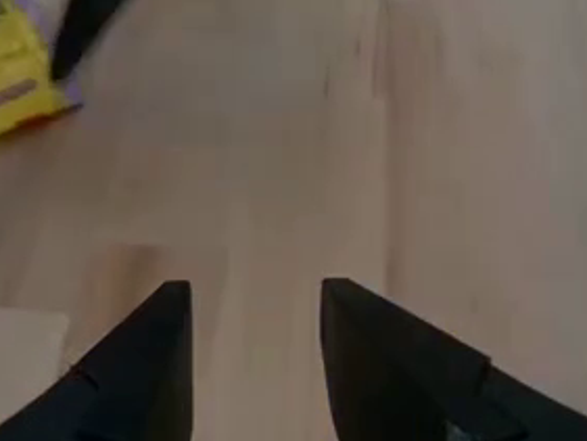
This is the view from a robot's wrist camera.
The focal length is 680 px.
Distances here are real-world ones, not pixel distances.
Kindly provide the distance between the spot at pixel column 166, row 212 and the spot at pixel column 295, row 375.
It comes to 6.9 cm.
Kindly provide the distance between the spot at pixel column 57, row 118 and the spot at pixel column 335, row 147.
It comes to 10.5 cm.
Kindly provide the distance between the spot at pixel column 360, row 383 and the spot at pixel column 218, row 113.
It comes to 16.8 cm.
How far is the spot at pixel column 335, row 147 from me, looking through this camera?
23.2 cm.
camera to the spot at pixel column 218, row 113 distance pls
I'd say 24.2 cm.
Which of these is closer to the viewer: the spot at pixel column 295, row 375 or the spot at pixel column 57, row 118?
The spot at pixel column 295, row 375 is closest.
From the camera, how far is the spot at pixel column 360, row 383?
Somewhere near 9.0 cm.
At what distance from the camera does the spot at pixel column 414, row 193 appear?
Roughly 22.0 cm from the viewpoint.
